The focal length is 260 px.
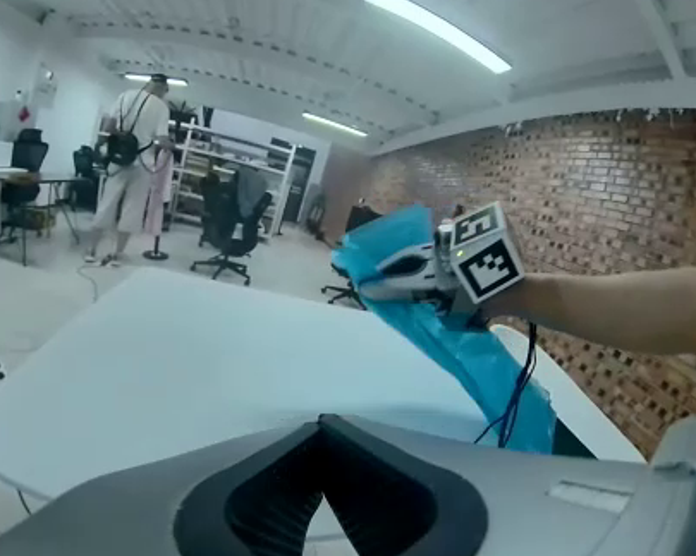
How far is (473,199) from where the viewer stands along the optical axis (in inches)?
97.49

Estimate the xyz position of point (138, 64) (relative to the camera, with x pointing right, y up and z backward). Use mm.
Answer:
(-3403, 3730, -2754)

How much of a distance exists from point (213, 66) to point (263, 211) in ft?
10.25

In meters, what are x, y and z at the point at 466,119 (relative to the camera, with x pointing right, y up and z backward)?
(1.434, 1.842, -2.693)

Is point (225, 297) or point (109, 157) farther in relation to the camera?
point (109, 157)

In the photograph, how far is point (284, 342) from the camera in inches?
19.67

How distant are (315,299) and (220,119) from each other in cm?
432.8

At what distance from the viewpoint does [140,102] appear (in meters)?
1.46

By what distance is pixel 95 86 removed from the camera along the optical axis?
2365mm

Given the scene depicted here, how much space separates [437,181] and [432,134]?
2.669ft

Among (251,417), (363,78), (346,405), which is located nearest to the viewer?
(251,417)

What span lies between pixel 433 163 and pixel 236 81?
363.9cm

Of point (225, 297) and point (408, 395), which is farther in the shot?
point (225, 297)

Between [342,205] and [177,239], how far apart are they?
3296 millimetres

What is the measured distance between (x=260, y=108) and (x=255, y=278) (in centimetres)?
342.2

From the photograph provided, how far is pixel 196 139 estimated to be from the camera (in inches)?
149.38

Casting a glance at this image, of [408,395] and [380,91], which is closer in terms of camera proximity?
[408,395]

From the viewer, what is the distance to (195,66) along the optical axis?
3.06m

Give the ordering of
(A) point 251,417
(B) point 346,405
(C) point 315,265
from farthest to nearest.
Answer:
1. (C) point 315,265
2. (B) point 346,405
3. (A) point 251,417

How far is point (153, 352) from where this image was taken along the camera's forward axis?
32.6 centimetres

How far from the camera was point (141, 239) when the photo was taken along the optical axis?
8.584 ft

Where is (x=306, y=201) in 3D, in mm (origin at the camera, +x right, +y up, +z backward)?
(-847, 1626, -5285)

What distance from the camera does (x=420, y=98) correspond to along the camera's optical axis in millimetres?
2979
